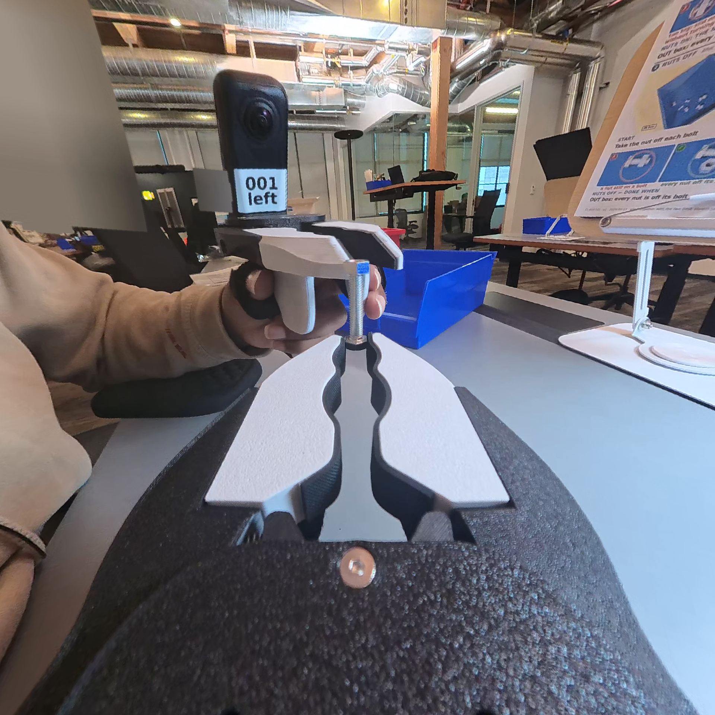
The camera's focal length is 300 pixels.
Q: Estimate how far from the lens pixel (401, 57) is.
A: From where the picture was taken, pixel (401, 57) is about 166.1 inches away.
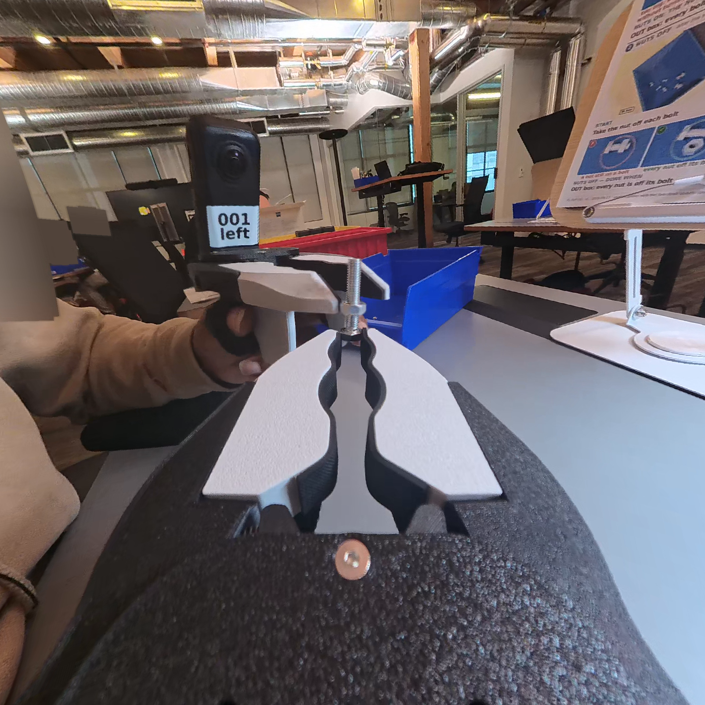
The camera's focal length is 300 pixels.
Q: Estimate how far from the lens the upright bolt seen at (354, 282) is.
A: From where the picture was taken, the upright bolt seen at (354, 282) is about 4.7 inches away.
